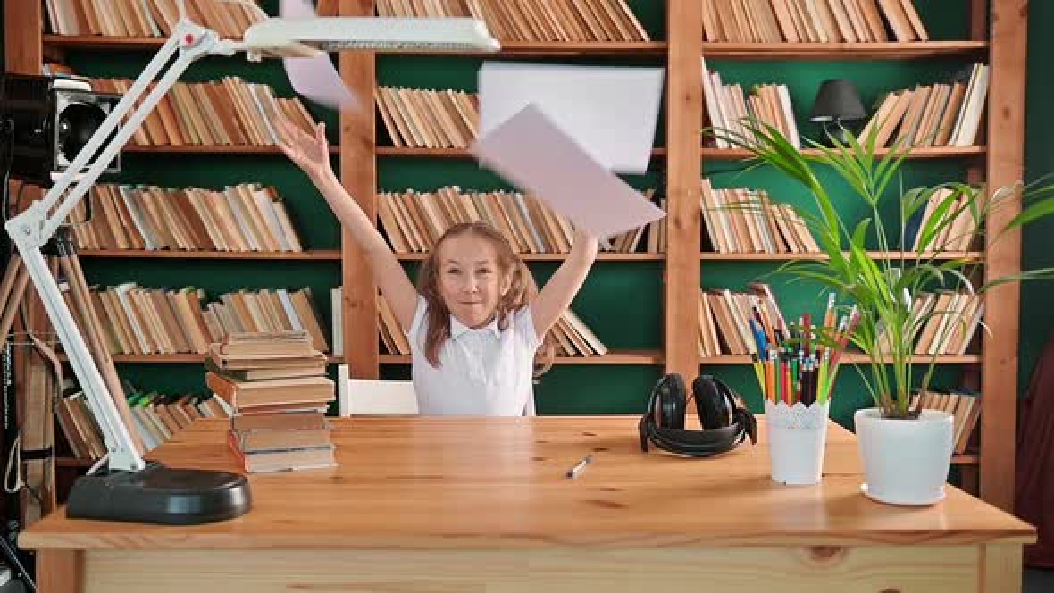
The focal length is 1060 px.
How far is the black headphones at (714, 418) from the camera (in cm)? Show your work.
Edges: (639, 422), (757, 422)
Real size ≈ 19.5 cm
Size in pixels = 757 - 639 = 118 px
Depth = focal length * real size / size in pixels = 1060 * 19.5 / 118 = 175.2 cm
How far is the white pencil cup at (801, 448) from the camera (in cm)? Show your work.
Edges: (796, 403), (796, 486)
Real size ≈ 11.9 cm
Size in pixels = 486 - 403 = 83 px
Depth = focal length * real size / size in pixels = 1060 * 11.9 / 83 = 152.0 cm
